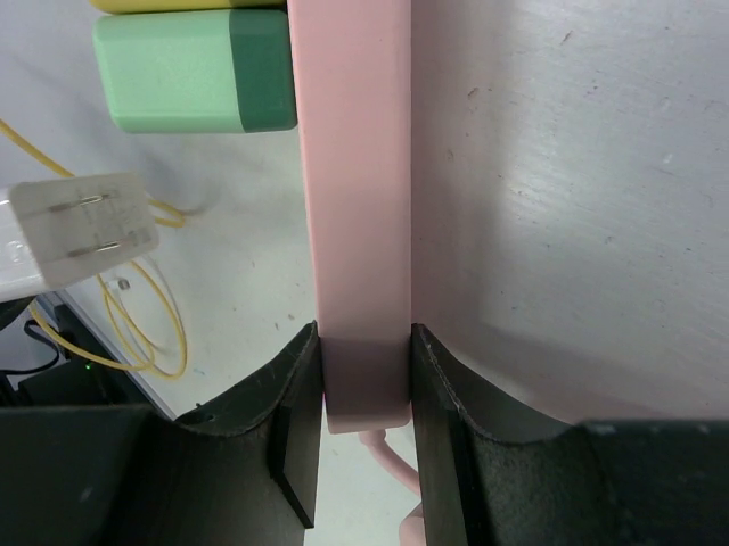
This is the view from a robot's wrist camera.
[request] Does the gap between the lens and the point at (459, 89) exceed 3 inches?
[reply] yes
[request] Between the point at (704, 91) and the point at (81, 396), how far is it?
[reply] 18.9 inches
[request] From where this photo was taken, how far away is the point at (1, 291)?
[reply] 4.9 inches
